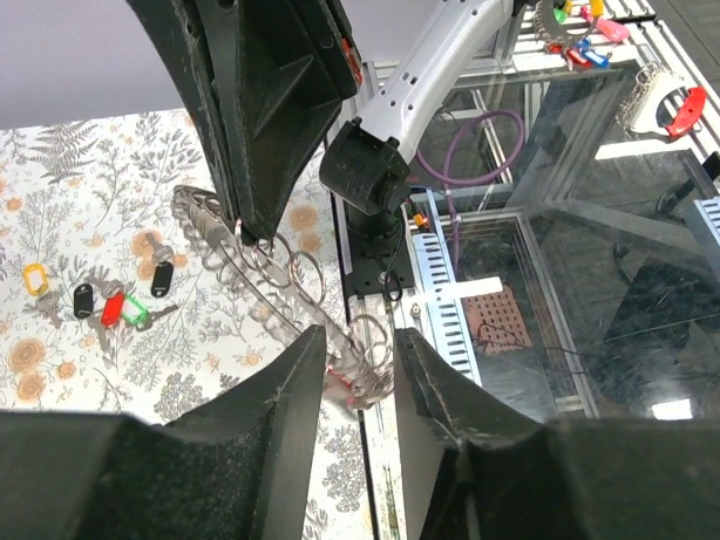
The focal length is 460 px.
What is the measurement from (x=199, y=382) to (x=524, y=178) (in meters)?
0.486

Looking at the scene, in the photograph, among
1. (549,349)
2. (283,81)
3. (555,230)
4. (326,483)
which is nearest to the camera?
(283,81)

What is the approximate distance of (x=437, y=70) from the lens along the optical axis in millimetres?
444

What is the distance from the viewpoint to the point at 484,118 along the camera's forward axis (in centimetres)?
67.5

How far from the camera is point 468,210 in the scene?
0.597m

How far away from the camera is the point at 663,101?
0.679 metres

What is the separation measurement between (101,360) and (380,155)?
38.3cm

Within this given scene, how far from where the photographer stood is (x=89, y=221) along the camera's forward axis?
607mm

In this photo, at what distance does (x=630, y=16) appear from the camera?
0.781m

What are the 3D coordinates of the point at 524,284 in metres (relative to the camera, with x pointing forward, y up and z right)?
(0.541, -0.017, 0.197)

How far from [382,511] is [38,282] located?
49.0 cm

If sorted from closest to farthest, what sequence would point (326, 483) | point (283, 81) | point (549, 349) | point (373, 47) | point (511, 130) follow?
point (283, 81) < point (326, 483) < point (549, 349) < point (511, 130) < point (373, 47)

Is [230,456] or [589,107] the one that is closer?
[230,456]

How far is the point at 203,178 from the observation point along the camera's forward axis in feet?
2.087

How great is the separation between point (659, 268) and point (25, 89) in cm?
93.0

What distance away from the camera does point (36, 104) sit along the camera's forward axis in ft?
2.372

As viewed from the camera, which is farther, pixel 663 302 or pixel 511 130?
pixel 511 130

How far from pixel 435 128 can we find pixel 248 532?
66.8 cm

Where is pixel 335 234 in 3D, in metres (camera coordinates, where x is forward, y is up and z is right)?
(0.593, 0.045, -0.031)

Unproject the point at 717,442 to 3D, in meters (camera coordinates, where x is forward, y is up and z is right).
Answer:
(0.032, -0.013, 0.026)

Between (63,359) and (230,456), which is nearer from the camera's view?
(230,456)

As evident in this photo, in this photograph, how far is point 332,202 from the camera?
2.005 feet

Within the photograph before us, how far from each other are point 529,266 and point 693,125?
36.0 centimetres
